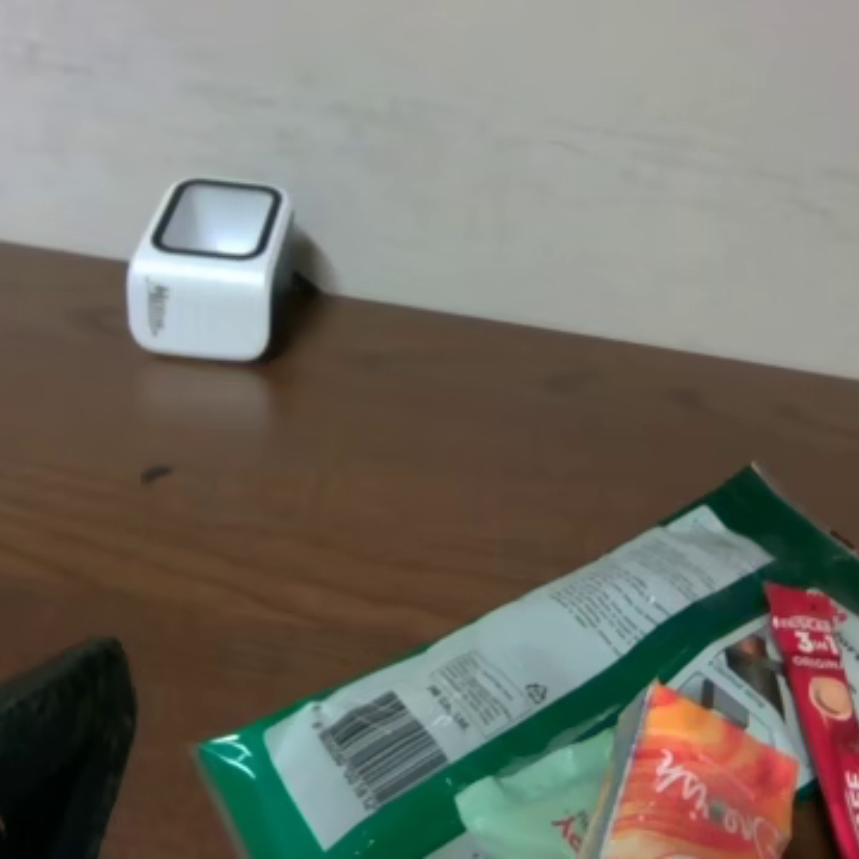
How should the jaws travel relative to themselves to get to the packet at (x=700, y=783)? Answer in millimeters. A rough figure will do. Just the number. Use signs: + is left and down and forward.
[-50, 103, 78]

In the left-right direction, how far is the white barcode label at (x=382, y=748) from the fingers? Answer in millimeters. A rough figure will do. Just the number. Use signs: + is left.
45

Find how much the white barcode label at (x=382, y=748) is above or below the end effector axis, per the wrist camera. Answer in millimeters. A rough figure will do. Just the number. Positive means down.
134

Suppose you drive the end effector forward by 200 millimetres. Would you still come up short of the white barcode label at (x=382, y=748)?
no

